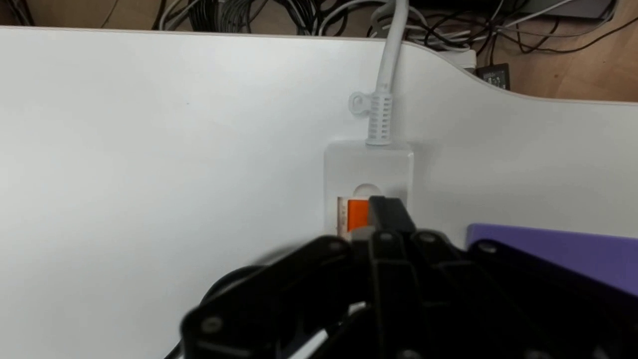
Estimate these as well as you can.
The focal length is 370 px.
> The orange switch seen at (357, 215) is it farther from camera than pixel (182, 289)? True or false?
false
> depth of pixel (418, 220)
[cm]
approximately 24.9 cm
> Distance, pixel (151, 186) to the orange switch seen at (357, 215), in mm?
approximately 154 mm
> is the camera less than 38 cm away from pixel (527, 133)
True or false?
true
